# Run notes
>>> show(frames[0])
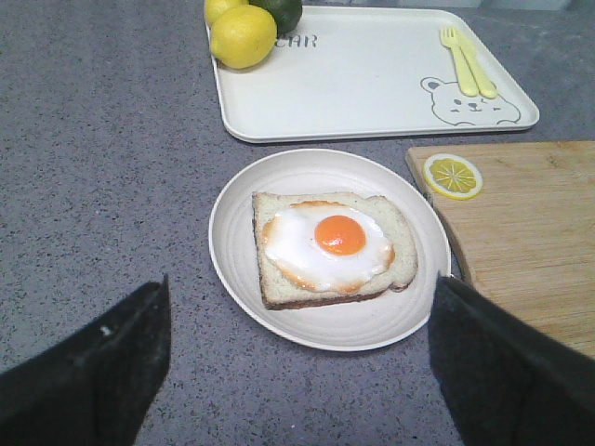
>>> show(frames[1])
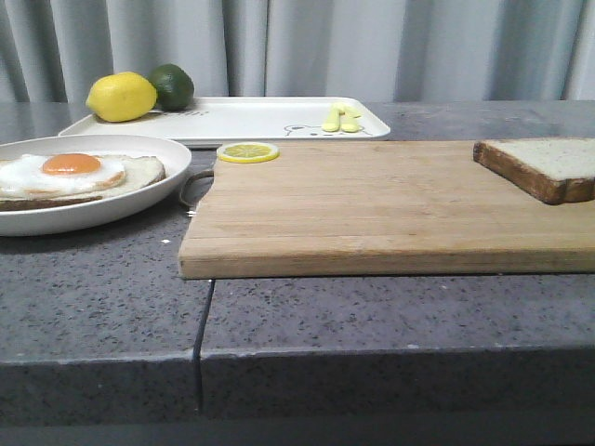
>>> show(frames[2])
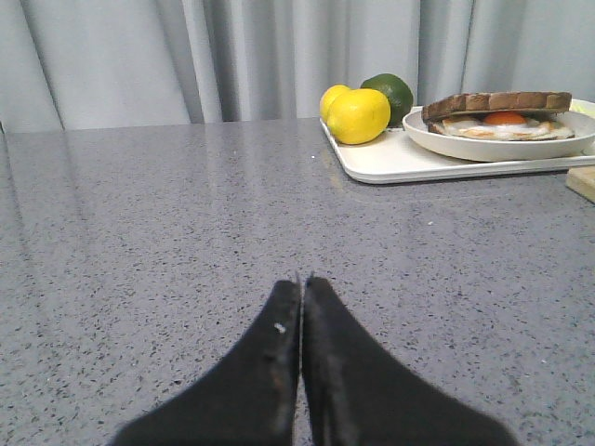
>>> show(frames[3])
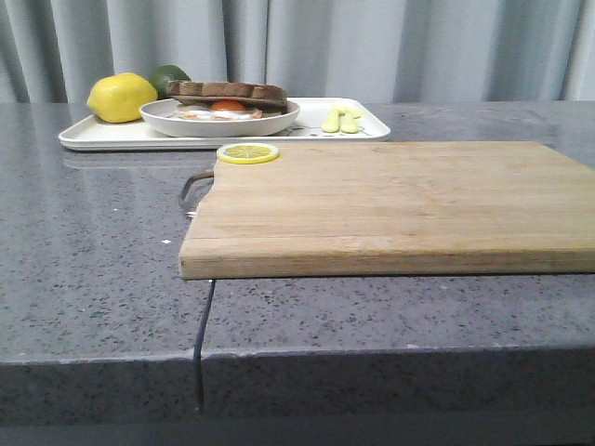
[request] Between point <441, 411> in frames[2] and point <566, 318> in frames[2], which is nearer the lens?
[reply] Point <441, 411> in frames[2].
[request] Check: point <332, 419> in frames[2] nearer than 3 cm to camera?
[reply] No.
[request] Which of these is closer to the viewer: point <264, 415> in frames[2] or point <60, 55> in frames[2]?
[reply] Point <264, 415> in frames[2].
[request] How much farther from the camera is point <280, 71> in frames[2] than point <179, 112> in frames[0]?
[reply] 23.8 cm.
